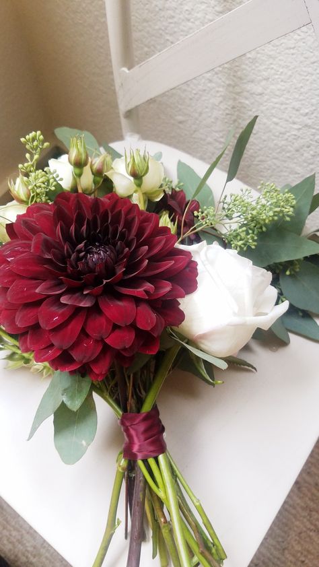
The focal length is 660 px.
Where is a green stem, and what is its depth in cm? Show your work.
Position in the image: (198, 508)
Opposite edges: (167, 453), (225, 558)
Size in the image = √((225 − 167)² + (558 − 453)²) = 120 px
Actual size ≈ 9.9 cm
Depth = focal length × actual size ÷ size in the image = 660 × 9.9 ÷ 120 = 54.5 cm
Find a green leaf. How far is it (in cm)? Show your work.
Position in the image: (75, 429)
Opposite edges: (64, 462), (90, 392)
Size in the image = √((90 − 64)² + (462 − 392)²) = 75 px
Actual size ≈ 6.2 cm
Depth = focal length × actual size ÷ size in the image = 660 × 6.2 ÷ 75 = 54.6 cm
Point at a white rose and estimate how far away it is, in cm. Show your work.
Position in the image: (227, 301)
Opposite edges: (226, 355), (229, 250)
Size in the image = √((229 − 226)² + (355 − 250)²) = 105 px
Actual size ≈ 8.4 cm
Depth = focal length × actual size ÷ size in the image = 660 × 8.4 ÷ 105 = 52.8 cm
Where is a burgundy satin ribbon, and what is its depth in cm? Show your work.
Position in the image: (143, 435)
Opposite edges: (143, 413), (143, 458)
Size in the image = 458 − 413 = 45 px
Actual size ≈ 3.8 cm
Depth = focal length × actual size ÷ size in the image = 660 × 3.8 ÷ 45 = 55.7 cm
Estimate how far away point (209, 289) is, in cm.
53.2
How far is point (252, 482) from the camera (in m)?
0.601
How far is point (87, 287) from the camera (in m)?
0.497
